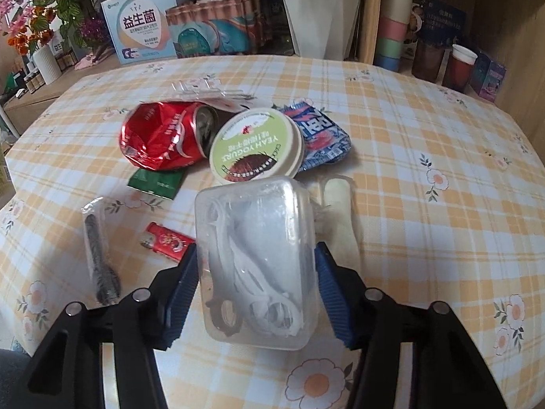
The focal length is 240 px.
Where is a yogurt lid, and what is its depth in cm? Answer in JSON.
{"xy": [257, 149], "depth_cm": 20.0}
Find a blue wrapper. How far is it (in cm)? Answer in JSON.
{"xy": [320, 137], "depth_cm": 22.7}
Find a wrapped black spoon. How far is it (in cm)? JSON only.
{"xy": [100, 251], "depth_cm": 18.5}
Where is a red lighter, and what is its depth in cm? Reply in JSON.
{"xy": [169, 241], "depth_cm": 18.1}
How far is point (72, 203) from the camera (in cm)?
22.7
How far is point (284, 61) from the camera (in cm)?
40.9
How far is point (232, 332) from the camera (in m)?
0.109
